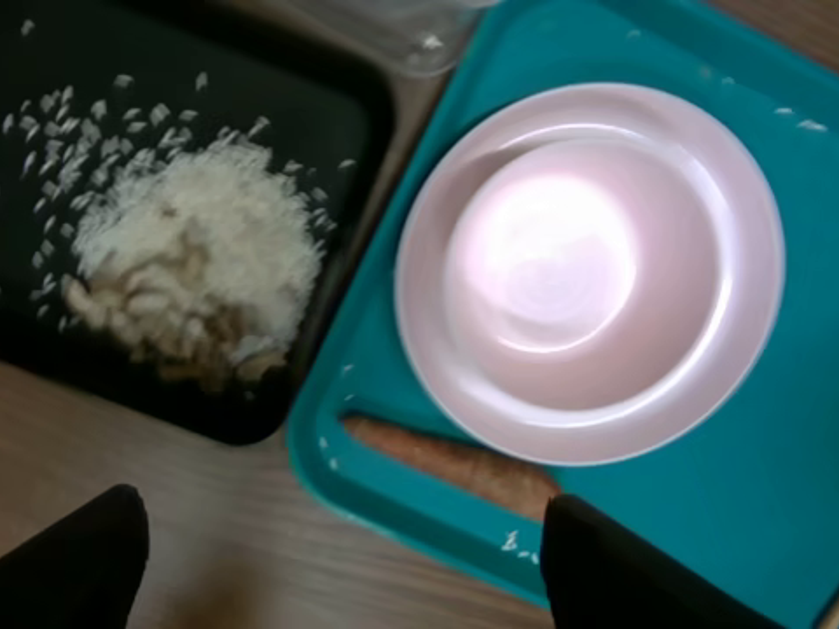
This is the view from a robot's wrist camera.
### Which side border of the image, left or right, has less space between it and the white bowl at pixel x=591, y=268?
Right

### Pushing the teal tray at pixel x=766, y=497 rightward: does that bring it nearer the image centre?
No

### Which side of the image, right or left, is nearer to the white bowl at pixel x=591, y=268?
Right

